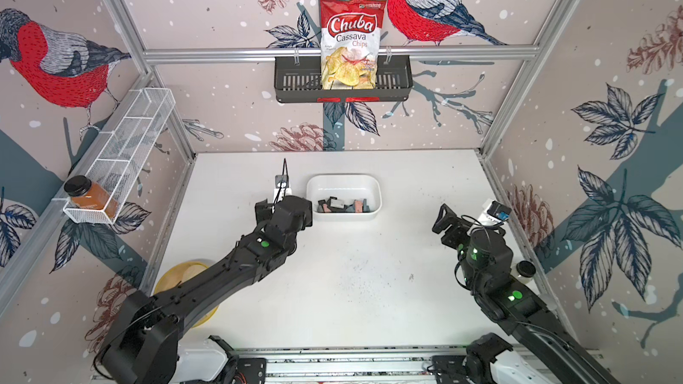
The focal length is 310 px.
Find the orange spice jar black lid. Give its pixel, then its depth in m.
(83, 193), 0.604 m
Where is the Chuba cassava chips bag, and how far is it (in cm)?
(350, 28), 86.5 cm
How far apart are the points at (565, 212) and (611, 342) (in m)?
0.33
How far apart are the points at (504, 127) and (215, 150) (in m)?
1.12
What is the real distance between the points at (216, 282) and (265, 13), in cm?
74.5
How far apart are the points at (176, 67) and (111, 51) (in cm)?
18.8
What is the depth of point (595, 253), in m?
0.78
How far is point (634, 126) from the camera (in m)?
0.68
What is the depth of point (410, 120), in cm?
119.4
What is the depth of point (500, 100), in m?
1.12
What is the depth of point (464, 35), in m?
0.95
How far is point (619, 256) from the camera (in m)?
0.72
